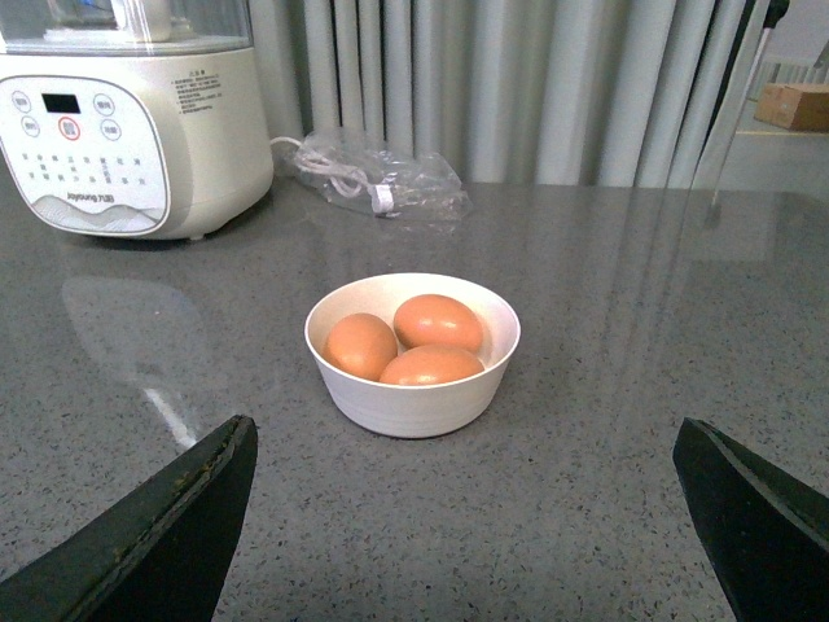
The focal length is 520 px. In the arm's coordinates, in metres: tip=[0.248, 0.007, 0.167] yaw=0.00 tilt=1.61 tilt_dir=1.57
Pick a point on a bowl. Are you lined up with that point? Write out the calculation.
Bowl: at (408, 401)
Going straight down, the gripper lands: below the picture
Gap right in the picture ≈ -0.013 m
Gap up in the picture ≈ 0.119 m
Picture right, in the arm's axes = (cos(yaw), sin(yaw)) = (cos(0.00), sin(0.00)) = (1.000, 0.000)
Picture up, in the arm's axes = (-sin(yaw), cos(yaw)) = (0.000, 1.000)
Move = gap right * picture right + gap up * picture up = -0.013 * (1.000, 0.000) + 0.119 * (0.000, 1.000) = (-0.013, 0.119) m
New position = tip + move = (0.248, 0.007) + (-0.013, 0.119) = (0.235, 0.126) m
Distance to move = sqrt((-0.013)^2 + 0.119^2) = 0.120 m
Lined up (within 0.02 m)? 0.120 >= 0.02, so no
